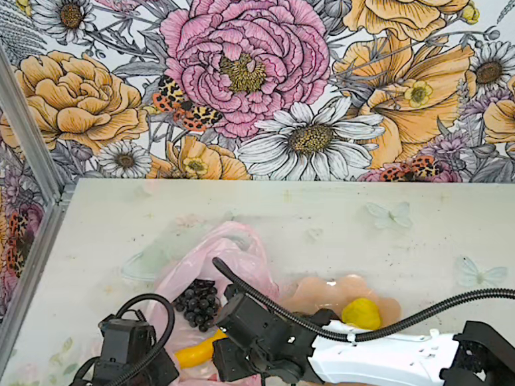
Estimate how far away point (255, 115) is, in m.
1.12
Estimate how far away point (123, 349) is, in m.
0.68
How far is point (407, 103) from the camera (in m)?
1.10
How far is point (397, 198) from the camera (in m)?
1.24
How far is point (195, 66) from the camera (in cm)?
103.3
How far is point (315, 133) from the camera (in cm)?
116.4
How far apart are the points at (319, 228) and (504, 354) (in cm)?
66.5
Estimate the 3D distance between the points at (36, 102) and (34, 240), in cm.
32.0
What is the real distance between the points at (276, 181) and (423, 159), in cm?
36.4
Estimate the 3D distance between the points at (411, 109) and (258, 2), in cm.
40.5
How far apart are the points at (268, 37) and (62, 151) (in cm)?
56.8
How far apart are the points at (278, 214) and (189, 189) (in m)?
0.24
